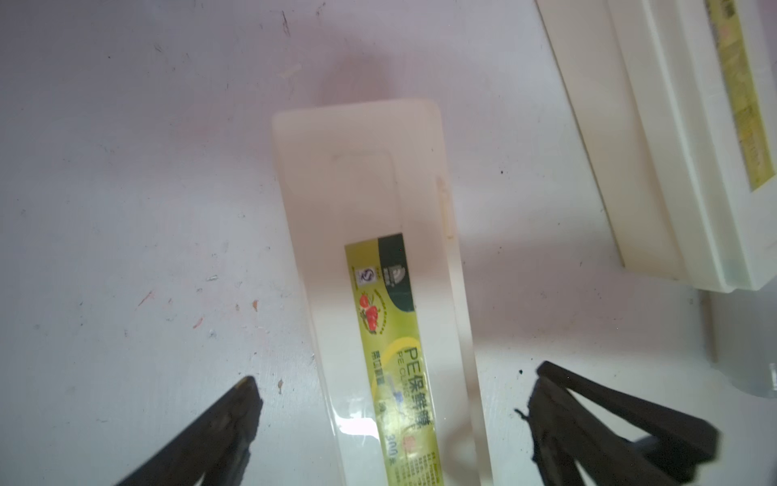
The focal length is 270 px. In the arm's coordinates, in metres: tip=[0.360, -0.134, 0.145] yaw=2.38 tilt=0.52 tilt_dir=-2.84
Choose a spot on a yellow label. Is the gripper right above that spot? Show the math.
Yellow label: at (387, 321)
Where the gripper would land: (365, 342)
Offset right in the picture: about 0.012 m
Offset up in the picture: about 0.010 m
Picture right, in the arm's axes = (cos(yaw), sin(yaw)) = (cos(2.38), sin(2.38)) = (-0.724, 0.690)
Picture up, in the arm's axes = (-sin(yaw), cos(yaw)) = (-0.690, -0.724)
Move = offset right * picture right + offset up * picture up = 0.012 * (-0.724, 0.690) + 0.010 * (-0.690, -0.724) = (-0.016, 0.001) m
New position = tip + move = (0.360, -0.134) + (-0.016, 0.001) = (0.344, -0.133) m
Length of the move = sqrt((-0.016)^2 + 0.001^2) = 0.016 m
Lined up (within 0.02 m)? 0.016 < 0.02, so yes
